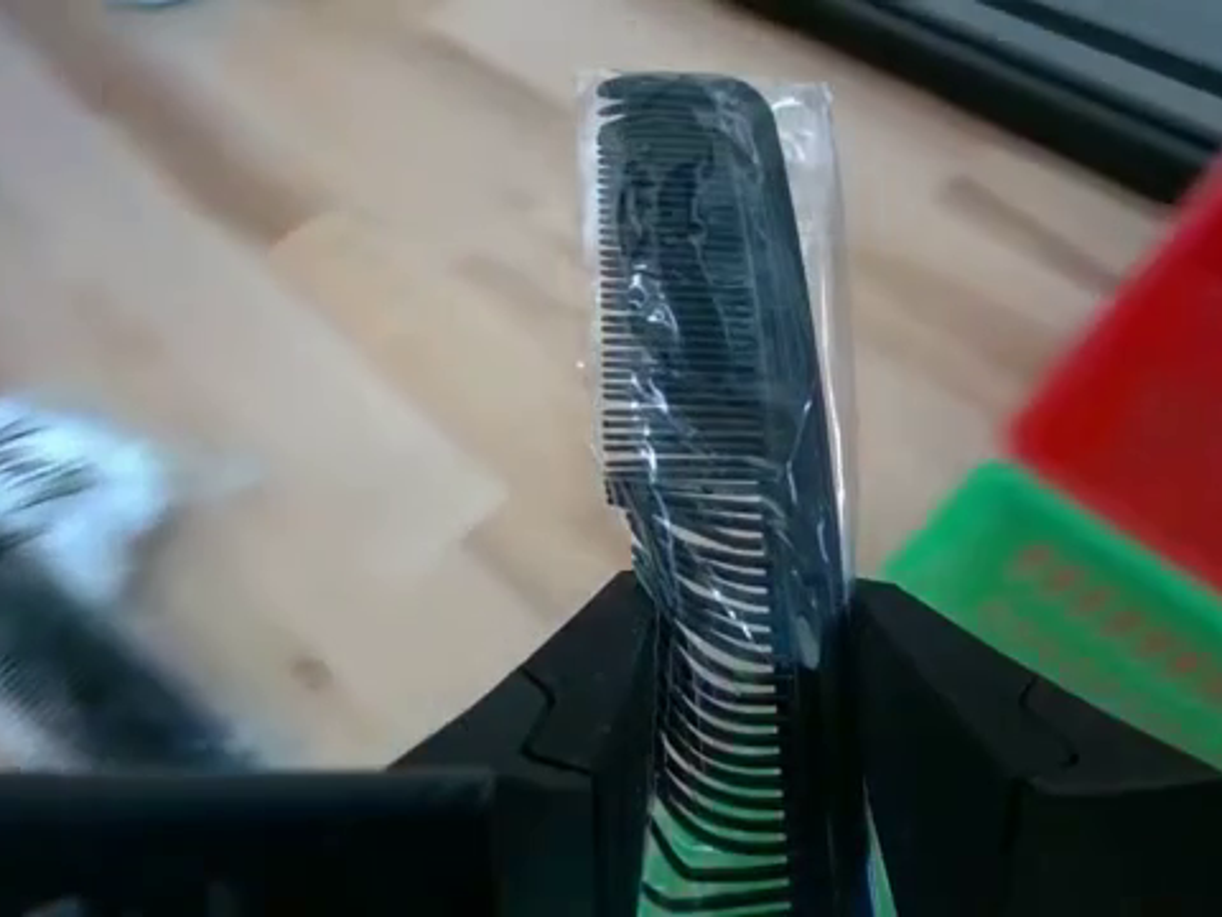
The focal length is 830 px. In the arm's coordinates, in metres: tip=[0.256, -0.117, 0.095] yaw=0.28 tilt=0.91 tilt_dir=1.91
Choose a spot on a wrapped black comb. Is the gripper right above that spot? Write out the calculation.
Wrapped black comb: at (711, 332)
Going straight down, the gripper lands at: (751, 603)
Offset right in the picture ≈ -0.004 m
Offset up in the picture ≈ 0.028 m
Picture right, in the arm's axes = (cos(yaw), sin(yaw)) = (cos(0.28), sin(0.28)) = (0.961, 0.276)
Picture up, in the arm's axes = (-sin(yaw), cos(yaw)) = (-0.276, 0.961)
Move = offset right × picture right + offset up × picture up = -0.004 × (0.961, 0.276) + 0.028 × (-0.276, 0.961) = (-0.012, 0.026) m
Goal = tip + move = (0.256, -0.117) + (-0.012, 0.026) = (0.244, -0.091) m
Distance to move = √((-0.012)² + 0.026²) = 0.029 m
Lined up (within 0.02 m)? 0.029 ≥ 0.02, so no
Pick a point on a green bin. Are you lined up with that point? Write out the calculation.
Green bin: at (1134, 668)
Going straight down, the gripper lands at: (751, 603)
Offset right in the picture ≈ 0.083 m
Offset up in the picture ≈ 0.015 m, after correcting for the viewing angle (in raw pixels, the point is below the landing spot)
Picture right, in the arm's axes = (cos(yaw), sin(yaw)) = (cos(0.28), sin(0.28)) = (0.961, 0.276)
Picture up, in the arm's axes = (-sin(yaw), cos(yaw)) = (-0.276, 0.961)
Move = offset right × picture right + offset up × picture up = 0.083 × (0.961, 0.276) + 0.015 × (-0.276, 0.961) = (0.076, 0.037) m
Goal = tip + move = (0.256, -0.117) + (0.076, 0.037) = (0.332, -0.080) m
Distance to move = √(0.076² + 0.037²) = 0.085 m
Lined up (within 0.02 m)? 0.085 ≥ 0.02, so no
